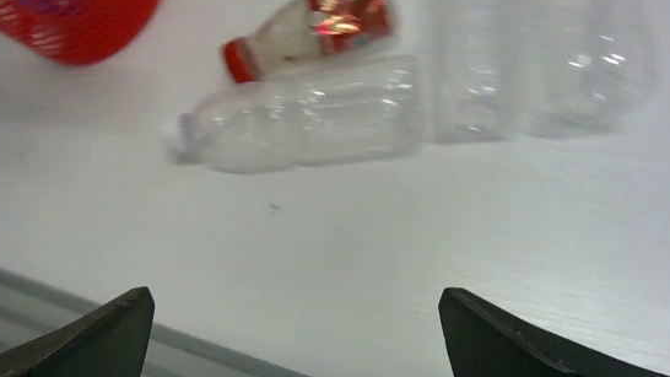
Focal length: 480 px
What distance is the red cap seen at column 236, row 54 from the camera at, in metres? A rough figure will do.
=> Approximately 0.40m.
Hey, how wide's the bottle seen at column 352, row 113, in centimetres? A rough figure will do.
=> Approximately 7cm.
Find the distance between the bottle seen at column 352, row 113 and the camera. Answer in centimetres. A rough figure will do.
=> Approximately 38cm.
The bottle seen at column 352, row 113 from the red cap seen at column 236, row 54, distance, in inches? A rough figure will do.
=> Approximately 4in.
